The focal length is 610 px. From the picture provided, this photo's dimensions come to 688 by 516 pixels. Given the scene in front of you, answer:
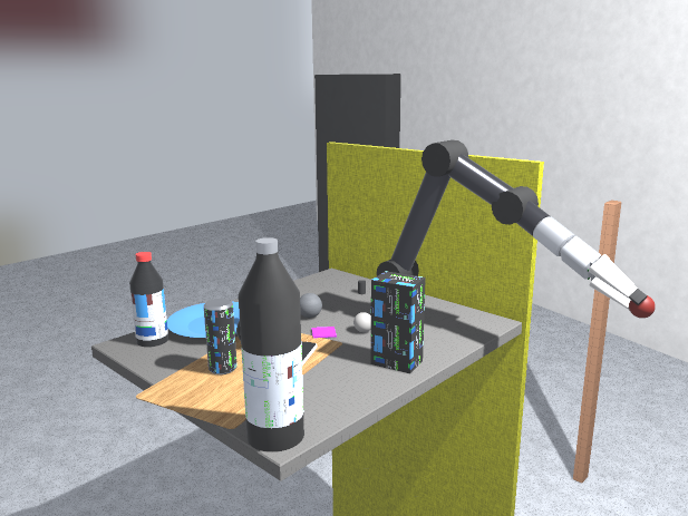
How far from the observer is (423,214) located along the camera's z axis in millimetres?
1233

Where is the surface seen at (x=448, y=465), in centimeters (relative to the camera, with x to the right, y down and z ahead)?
(27.4, 54.3, 160.5)

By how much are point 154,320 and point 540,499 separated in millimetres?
1638

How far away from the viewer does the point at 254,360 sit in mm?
864

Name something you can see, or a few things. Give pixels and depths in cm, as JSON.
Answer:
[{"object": "ball", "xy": [642, 308], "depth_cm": 100.1}, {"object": "box", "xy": [397, 321], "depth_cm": 111.6}, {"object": "bottle", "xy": [271, 352], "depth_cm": 85.6}]

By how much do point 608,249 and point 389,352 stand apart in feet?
3.964

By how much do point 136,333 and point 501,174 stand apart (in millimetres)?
837

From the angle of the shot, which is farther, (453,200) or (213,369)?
(453,200)

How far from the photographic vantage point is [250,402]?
35.14 inches

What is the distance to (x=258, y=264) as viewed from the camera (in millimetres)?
849

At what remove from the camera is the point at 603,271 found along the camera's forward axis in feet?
3.378

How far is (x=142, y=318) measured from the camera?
123.6 centimetres

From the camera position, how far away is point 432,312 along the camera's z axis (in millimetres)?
1421

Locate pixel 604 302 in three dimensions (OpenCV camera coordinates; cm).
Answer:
(89.0, 15.2, 209.0)

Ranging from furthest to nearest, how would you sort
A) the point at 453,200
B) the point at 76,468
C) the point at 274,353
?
the point at 76,468 > the point at 453,200 > the point at 274,353

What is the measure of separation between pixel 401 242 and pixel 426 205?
10.2 cm

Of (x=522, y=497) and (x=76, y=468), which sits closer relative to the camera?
(x=522, y=497)

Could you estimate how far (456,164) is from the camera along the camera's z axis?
1169mm
